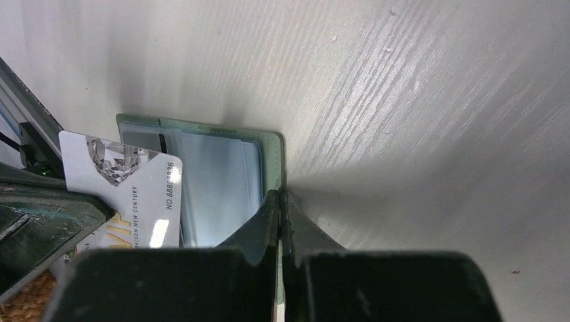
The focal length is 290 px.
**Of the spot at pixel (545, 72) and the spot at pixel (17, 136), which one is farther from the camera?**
spot at pixel (17, 136)

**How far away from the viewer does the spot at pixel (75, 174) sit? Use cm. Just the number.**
13.2

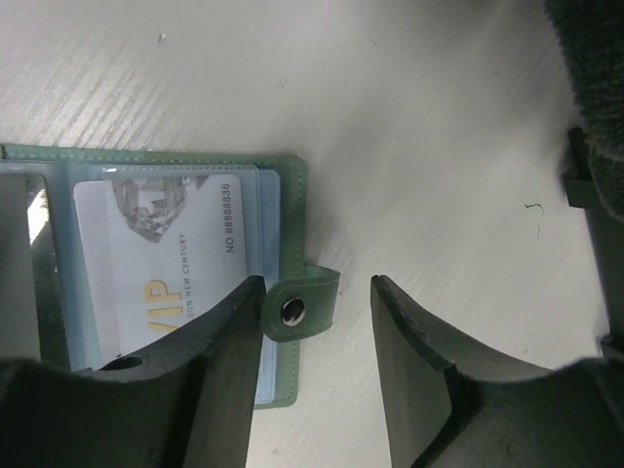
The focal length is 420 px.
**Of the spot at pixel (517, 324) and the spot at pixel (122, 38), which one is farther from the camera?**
spot at pixel (517, 324)

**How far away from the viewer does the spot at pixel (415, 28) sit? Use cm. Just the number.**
16.3

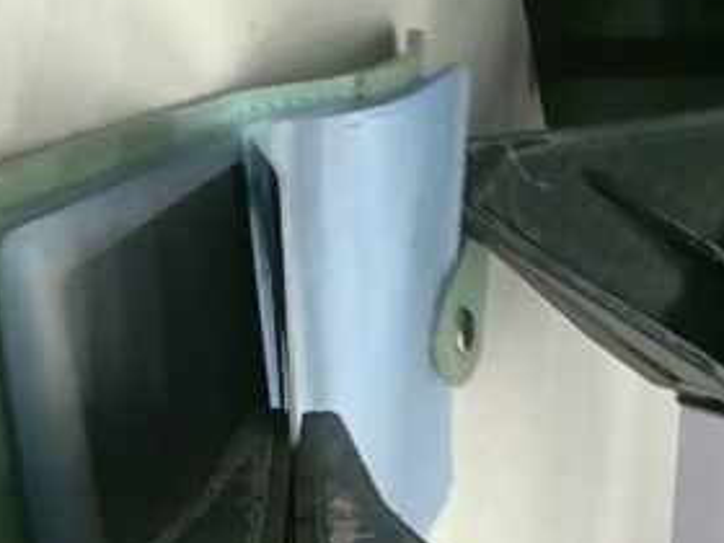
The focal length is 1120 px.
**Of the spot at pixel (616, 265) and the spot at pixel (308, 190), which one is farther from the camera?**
spot at pixel (616, 265)

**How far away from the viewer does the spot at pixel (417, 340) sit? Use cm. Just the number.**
21.3

